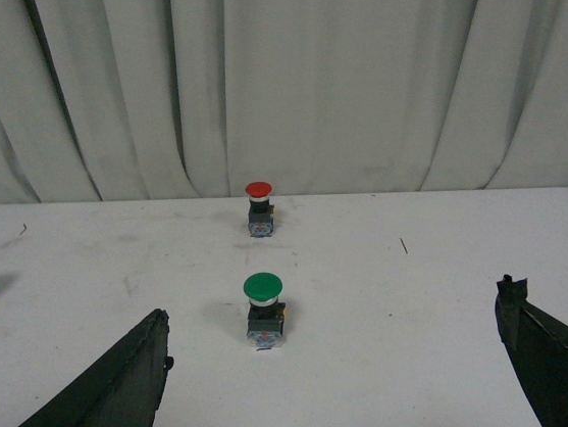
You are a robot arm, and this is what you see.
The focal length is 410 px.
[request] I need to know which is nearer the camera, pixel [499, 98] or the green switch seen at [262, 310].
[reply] green switch seen at [262, 310]
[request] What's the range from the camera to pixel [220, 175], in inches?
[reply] 27.5
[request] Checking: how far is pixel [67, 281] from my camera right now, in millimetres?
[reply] 536
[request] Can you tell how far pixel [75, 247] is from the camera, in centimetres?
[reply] 60.3
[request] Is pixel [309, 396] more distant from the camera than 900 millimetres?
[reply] no
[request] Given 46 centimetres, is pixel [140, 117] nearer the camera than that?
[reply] no
